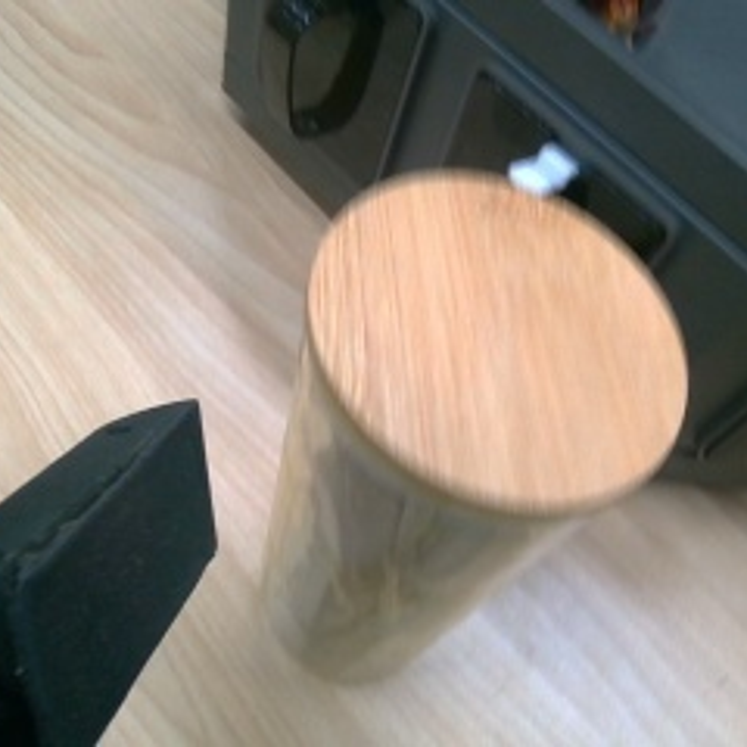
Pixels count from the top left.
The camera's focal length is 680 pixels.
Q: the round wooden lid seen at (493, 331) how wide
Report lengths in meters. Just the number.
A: 0.067
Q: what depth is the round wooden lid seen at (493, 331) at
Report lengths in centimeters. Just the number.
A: 11.7
